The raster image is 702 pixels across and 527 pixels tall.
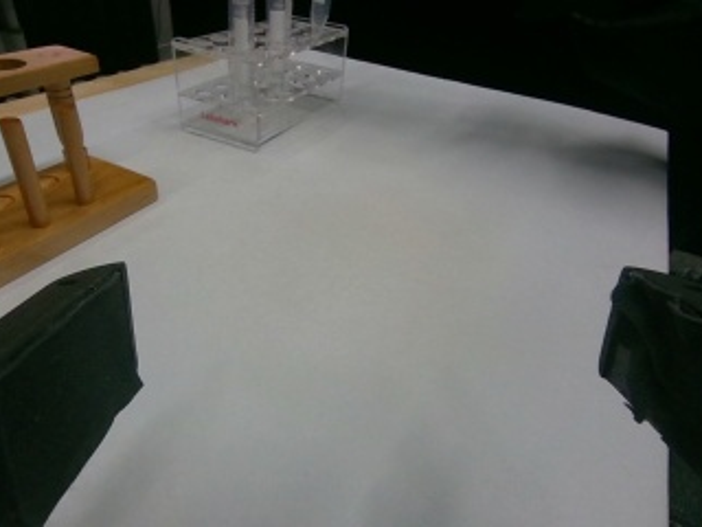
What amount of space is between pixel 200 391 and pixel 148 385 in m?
0.022

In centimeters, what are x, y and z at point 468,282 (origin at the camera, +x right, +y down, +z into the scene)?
(6.5, 1.0, 27.1)

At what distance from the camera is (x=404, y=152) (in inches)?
16.10

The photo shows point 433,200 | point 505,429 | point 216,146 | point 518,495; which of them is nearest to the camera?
point 518,495

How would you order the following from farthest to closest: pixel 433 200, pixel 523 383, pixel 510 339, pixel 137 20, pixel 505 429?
pixel 137 20
pixel 433 200
pixel 510 339
pixel 523 383
pixel 505 429

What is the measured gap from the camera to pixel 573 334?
0.242 m

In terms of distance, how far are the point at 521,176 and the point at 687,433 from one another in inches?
13.39

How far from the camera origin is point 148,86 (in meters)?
0.489

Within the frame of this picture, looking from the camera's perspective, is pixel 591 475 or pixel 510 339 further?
pixel 510 339

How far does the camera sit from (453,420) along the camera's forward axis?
0.639 feet

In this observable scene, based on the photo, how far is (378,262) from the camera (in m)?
0.279

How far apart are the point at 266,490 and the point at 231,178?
23.7 centimetres

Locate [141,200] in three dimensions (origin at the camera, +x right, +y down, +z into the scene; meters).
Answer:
(-0.134, -0.040, 0.296)

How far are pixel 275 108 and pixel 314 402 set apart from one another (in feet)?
1.053

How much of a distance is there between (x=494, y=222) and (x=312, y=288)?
0.470 feet

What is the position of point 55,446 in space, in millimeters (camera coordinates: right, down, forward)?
(-43, 26, 66)

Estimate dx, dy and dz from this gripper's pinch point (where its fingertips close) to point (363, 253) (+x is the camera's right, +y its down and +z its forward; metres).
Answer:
(0.004, -0.014, 0.170)

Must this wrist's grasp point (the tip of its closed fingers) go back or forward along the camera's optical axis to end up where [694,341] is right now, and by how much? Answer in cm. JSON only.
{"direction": "back", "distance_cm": 4.2}

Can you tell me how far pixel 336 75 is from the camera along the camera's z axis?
1.557 feet

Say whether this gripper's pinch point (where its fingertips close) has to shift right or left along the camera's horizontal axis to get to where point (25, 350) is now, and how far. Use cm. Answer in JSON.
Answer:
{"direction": "left", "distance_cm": 4.6}

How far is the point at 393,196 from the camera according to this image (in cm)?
34.5

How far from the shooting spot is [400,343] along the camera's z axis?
0.227 m

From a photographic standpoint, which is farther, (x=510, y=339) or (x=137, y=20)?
(x=137, y=20)

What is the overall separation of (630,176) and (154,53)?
265.3cm

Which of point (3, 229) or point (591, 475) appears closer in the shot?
point (591, 475)

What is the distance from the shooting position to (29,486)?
2.38 inches

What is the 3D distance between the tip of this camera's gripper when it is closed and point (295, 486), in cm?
9.0
